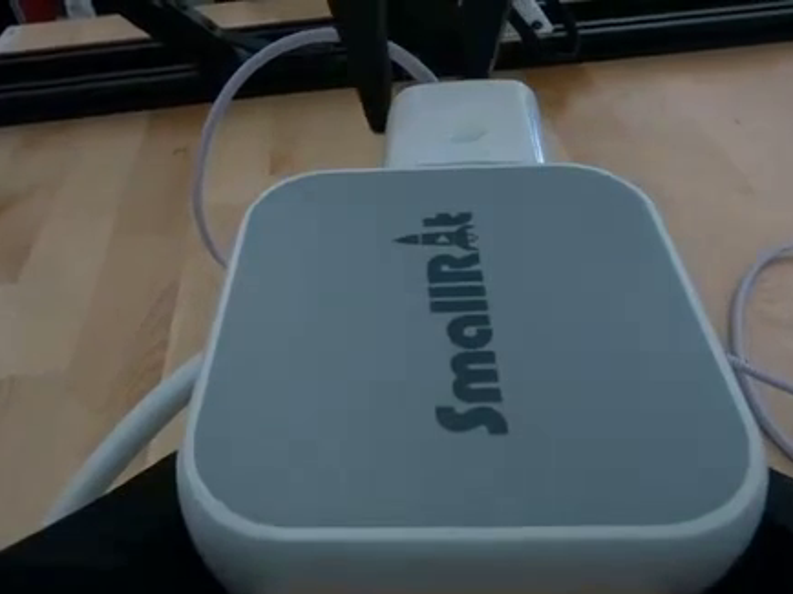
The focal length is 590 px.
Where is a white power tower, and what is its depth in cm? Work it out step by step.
Pixel: (452, 348)
Edges: (189, 410), (748, 410)
Span in the image = 748 - 189 = 559 px
Real span ≈ 6.0 cm
Depth = focal length · real span / span in the image = 590 · 6.0 / 559 = 6.3 cm
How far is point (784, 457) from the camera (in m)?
0.209
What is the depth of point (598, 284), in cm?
7.2
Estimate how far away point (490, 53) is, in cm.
12.7
